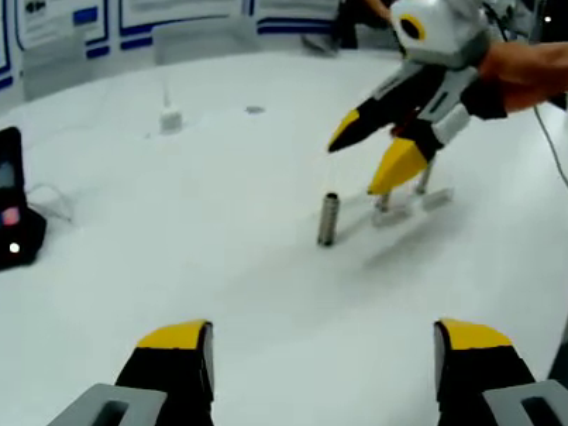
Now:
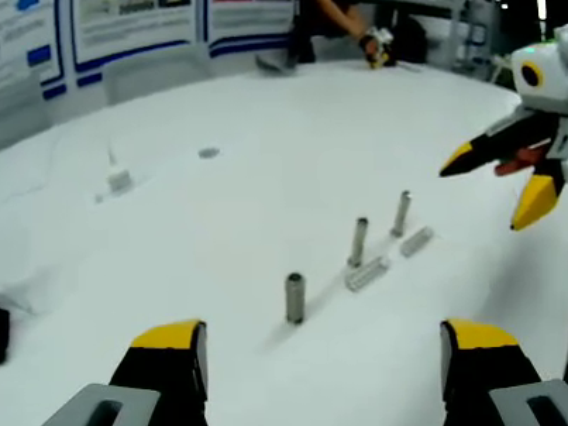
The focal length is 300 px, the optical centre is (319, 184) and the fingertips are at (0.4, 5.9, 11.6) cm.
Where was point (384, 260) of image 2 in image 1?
[407, 209]
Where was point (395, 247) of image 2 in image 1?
[418, 201]
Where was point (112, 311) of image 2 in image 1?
[152, 226]
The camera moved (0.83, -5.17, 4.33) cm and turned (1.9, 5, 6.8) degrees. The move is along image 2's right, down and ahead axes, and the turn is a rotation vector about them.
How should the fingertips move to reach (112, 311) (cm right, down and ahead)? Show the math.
Same point in image 1: (152, 226)
Lens distortion: too large to triangulate
Depth by eye: about 22.1 cm
Right of the camera: about -20.1 cm
Down from the camera: about 12.3 cm
Offset = (right, down, depth) - fingertips = (-20.1, 12.3, 22.1) - (0.4, 5.9, 11.6) = (-20.5, 6.4, 10.5) cm
Is that point where the fingertips would close? no
